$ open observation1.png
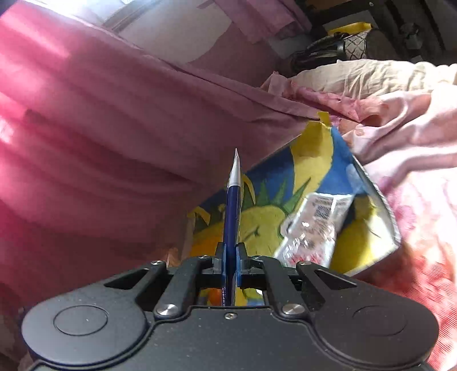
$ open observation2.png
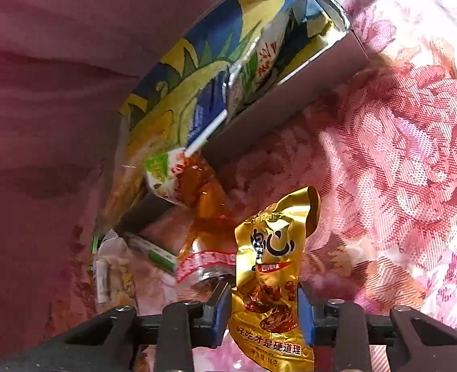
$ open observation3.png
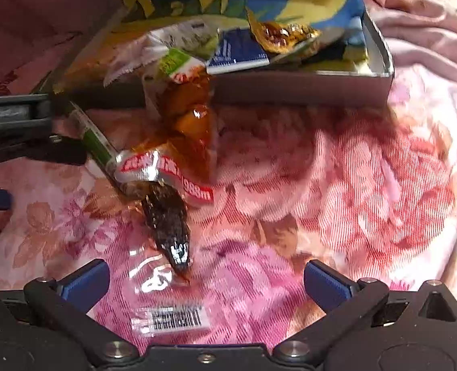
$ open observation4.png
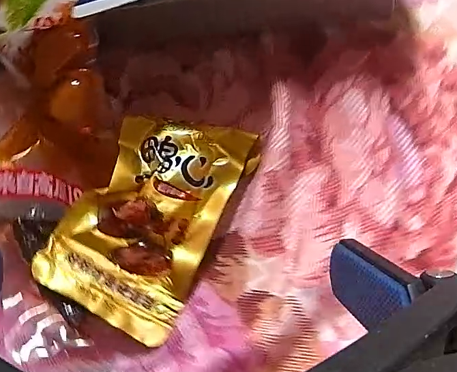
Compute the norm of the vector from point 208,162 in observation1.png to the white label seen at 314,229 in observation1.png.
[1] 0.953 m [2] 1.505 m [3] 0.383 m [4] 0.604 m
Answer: 3
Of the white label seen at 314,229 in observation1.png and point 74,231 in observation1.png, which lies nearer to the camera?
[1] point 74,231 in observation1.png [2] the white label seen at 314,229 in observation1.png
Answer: 2
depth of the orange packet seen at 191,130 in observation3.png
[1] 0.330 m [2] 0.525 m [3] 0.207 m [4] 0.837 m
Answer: 3
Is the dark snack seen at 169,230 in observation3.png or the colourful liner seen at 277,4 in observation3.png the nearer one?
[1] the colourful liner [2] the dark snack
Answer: 2
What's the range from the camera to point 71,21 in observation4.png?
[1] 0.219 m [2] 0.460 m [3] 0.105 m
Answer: 1
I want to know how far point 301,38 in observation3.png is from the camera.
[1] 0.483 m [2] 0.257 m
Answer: 2
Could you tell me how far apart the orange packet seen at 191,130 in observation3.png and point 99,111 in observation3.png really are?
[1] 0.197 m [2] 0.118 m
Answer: 2
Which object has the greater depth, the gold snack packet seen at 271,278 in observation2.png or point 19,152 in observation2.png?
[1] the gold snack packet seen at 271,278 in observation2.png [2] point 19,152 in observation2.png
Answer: 2
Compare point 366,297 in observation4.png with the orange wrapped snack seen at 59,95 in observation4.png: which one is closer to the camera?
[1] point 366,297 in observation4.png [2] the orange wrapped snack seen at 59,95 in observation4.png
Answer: 1
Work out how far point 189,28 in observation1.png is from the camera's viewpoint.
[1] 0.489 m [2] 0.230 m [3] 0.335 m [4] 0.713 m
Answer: 1
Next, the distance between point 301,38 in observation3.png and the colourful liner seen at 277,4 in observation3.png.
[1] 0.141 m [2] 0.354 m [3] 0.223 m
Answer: 1
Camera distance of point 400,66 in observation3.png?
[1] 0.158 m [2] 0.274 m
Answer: 2
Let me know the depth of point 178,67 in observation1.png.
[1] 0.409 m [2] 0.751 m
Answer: 1
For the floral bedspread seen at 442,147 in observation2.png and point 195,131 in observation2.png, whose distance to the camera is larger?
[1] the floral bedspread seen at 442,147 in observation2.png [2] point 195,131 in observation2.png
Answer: 2
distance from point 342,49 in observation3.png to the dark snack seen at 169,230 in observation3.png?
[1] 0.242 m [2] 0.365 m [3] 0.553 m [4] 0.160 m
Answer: 1
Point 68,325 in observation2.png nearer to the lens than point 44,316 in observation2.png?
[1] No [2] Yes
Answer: 2
